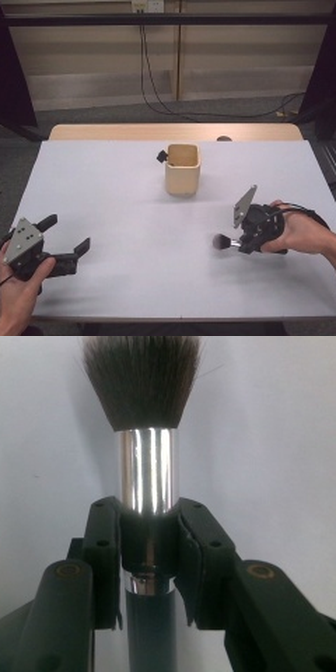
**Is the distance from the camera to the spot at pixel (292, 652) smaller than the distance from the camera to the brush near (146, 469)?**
Yes.

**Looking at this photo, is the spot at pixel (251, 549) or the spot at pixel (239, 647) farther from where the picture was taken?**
The spot at pixel (251, 549).

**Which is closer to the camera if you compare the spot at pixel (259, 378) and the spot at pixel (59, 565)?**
The spot at pixel (59, 565).

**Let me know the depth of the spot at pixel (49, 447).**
4.6 inches.

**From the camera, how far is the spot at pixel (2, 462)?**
4.5 inches.

